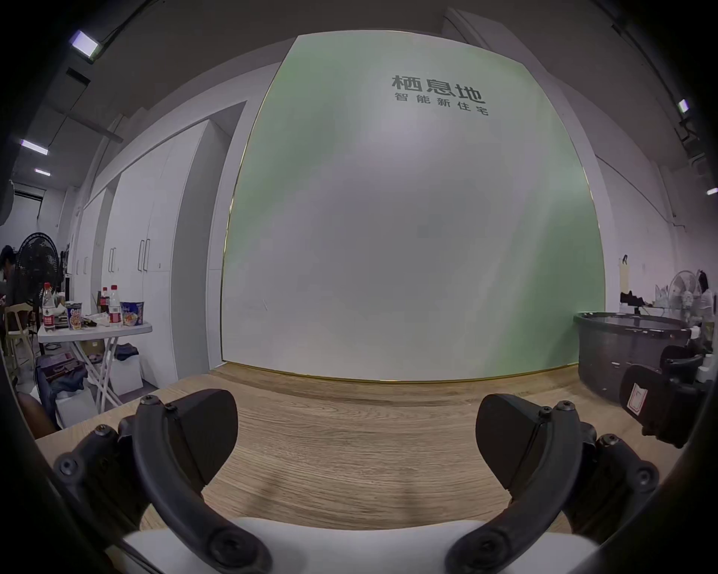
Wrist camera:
As far as I can tell, the spot at pixel (316, 219) is 17.5 inches from the camera.
As far as I can tell, the spot at pixel (376, 253) is 17.1 inches from the camera.
As far as I can tell, the spot at pixel (364, 112) is 17.7 inches from the camera.
As far as I can tell, the spot at pixel (337, 136) is 17.7 inches from the camera.
As far as I can tell, the spot at pixel (302, 157) is 17.8 inches from the camera.
